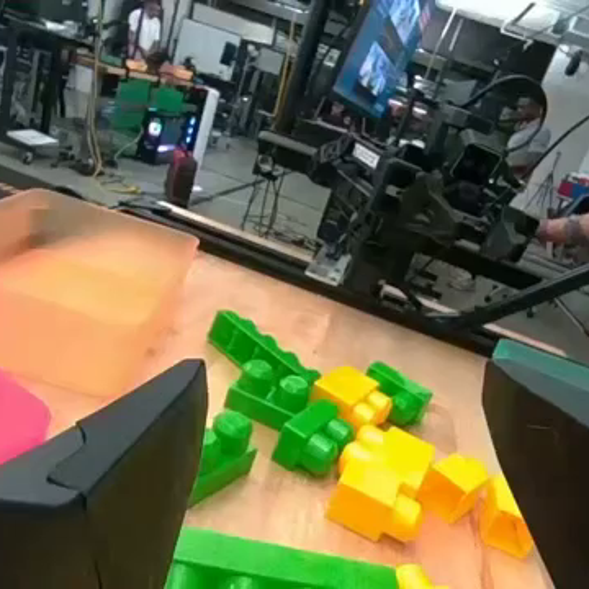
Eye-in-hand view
On the wrist cam picture, the green brick at (314, 439) is away from where the fingers aim, vertically, by 0.166 m down.
In the gripper's forward direction, the gap from the tips to the small green block at (228, 457) measures 0.190 m.
Compared with the fingertips, the yellow block at (457, 476) sits off to the side by 0.106 m to the right.
The side of the gripper that the small green block at (228, 457) is on is the left.
